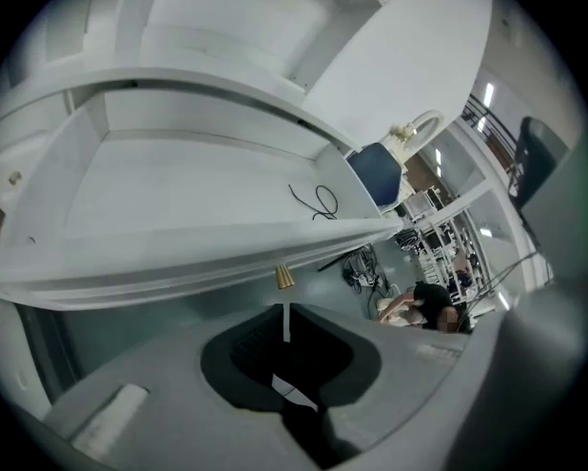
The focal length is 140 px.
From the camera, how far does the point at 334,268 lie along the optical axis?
1072 millimetres

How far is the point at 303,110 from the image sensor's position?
203 millimetres

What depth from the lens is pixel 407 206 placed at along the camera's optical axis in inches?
100.41

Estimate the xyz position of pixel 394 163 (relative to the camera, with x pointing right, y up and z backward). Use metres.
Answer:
(0.680, 0.485, -0.794)

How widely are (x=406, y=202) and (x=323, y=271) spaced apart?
116.06 inches

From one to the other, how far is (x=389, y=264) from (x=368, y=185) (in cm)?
139.7

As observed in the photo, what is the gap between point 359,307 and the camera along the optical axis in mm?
1032

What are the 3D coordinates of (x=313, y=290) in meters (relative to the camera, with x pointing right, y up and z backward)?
(0.125, -0.353, -0.876)

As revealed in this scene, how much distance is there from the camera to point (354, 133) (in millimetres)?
994

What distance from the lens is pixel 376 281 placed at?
4.254 ft

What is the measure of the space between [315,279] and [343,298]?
286 mm

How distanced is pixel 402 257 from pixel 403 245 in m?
0.25

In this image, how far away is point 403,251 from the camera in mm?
2448

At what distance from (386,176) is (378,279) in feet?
3.40

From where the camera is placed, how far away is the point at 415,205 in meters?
2.54

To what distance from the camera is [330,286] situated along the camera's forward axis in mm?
970

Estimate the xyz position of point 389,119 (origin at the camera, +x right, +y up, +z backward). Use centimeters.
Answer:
(84.1, 100.5, -90.4)
